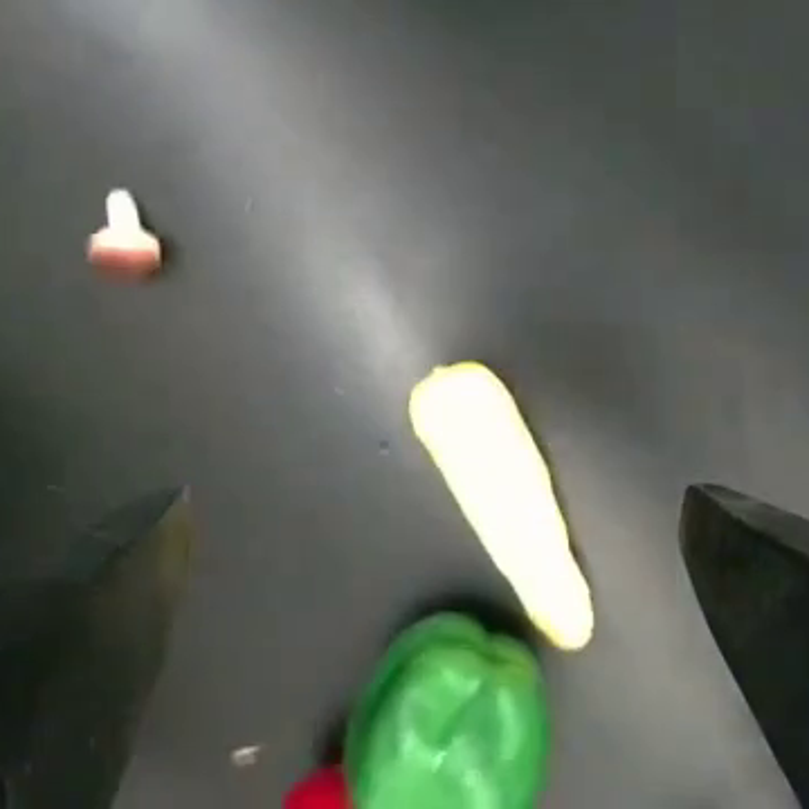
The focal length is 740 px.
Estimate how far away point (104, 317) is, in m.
0.347
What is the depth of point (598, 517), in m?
0.311
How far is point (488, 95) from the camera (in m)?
0.298
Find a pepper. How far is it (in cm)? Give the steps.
Location: (446, 740)
Edges: (353, 711), (547, 711)
Span in pixels = 547 - 353 = 194 px
Physical span ≈ 7.4 cm
Distance = focal length × physical span / span in pixels = 740 × 7.4 / 194 = 28.2 cm
